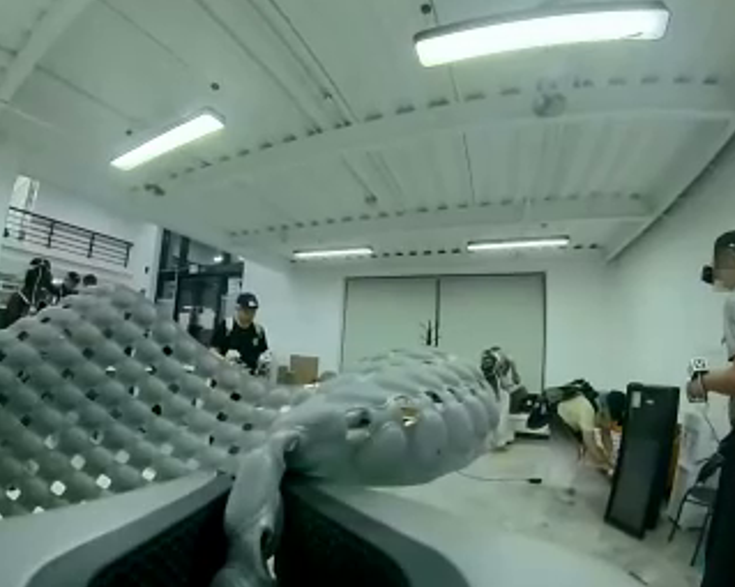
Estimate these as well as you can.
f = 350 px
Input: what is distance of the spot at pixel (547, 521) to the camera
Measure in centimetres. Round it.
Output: 231 cm
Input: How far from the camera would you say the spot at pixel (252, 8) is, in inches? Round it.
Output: 56 in
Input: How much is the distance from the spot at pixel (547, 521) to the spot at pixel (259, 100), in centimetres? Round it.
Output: 364 cm
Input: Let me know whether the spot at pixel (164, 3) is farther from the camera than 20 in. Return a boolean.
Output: True
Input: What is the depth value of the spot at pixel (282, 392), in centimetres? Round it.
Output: 36 cm
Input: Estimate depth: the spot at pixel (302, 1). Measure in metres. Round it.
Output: 1.43 m
